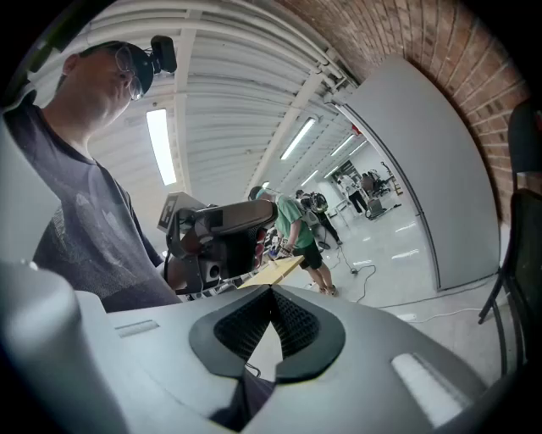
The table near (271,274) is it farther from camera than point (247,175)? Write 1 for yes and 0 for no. 0
